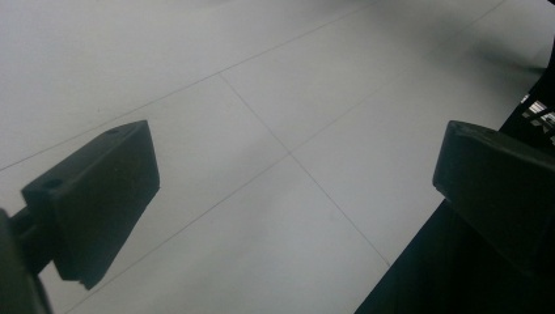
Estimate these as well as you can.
| 3D dist the point at <348, 58> to the point at <525, 81> | 24.0 cm |
| the point at <348, 58> z-depth | 28.9 cm |
| z offset the point at <340, 111> from the point at <254, 271> | 7.7 cm |
| true distance the point at <340, 111> to the point at <254, 271> | 15.3 cm |
| range to the point at <525, 81> | 34.7 cm |
